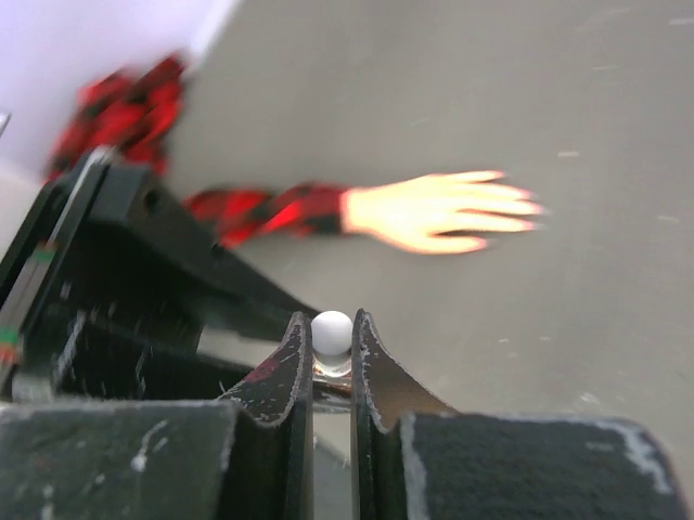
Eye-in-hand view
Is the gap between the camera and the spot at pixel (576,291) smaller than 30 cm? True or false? False
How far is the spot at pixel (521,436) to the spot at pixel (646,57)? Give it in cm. Straight line: 56.8 cm.
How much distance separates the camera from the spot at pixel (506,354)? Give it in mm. That's 427 mm.
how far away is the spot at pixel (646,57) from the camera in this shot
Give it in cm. It's roughly 44.9 cm from the lens.
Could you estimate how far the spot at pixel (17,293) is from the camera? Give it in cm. Looks like 10.9 cm.
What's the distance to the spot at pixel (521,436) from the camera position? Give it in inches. About 1.3 in from the camera.
